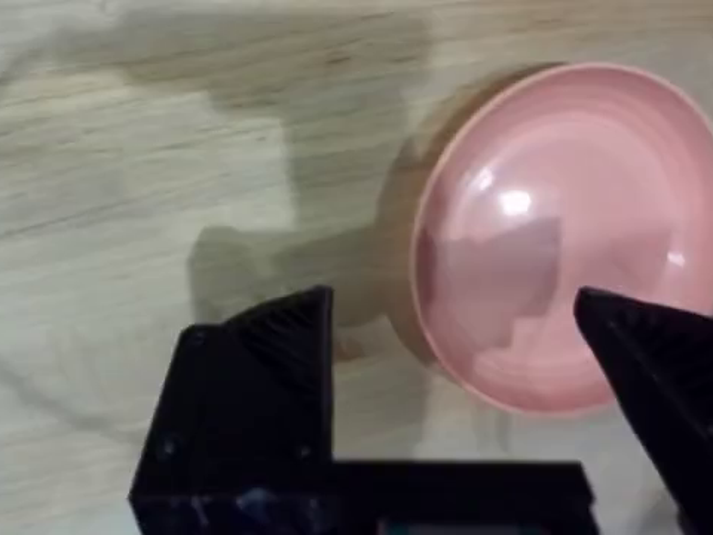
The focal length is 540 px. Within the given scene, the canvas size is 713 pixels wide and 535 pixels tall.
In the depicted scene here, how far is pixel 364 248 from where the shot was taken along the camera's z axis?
272 mm

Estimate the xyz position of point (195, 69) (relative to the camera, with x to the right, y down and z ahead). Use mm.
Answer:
(-72, -89, 240)

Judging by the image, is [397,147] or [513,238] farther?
[513,238]

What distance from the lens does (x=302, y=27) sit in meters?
0.247

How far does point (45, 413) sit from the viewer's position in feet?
0.830

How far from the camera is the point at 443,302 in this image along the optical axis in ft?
0.936

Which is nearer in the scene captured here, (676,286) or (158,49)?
(158,49)

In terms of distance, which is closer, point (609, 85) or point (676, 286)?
point (609, 85)

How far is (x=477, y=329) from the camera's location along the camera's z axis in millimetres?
294

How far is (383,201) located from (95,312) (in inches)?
5.83

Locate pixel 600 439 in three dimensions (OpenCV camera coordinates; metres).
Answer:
(0.144, 0.101, 0.325)

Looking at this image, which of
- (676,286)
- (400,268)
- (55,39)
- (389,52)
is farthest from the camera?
(676,286)

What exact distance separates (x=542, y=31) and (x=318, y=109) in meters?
0.119

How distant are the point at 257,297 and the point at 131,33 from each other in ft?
0.429

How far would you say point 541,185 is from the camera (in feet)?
0.939

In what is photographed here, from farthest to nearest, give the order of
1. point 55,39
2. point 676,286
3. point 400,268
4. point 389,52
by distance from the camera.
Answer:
point 676,286 > point 400,268 > point 389,52 > point 55,39

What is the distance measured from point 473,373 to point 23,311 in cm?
22.3

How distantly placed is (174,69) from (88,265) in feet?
0.319

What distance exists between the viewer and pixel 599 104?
274 mm

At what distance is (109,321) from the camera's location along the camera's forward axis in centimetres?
25.1

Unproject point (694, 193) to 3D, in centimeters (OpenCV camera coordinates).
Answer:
(17.9, -3.9, 29.6)

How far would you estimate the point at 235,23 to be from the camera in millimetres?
241
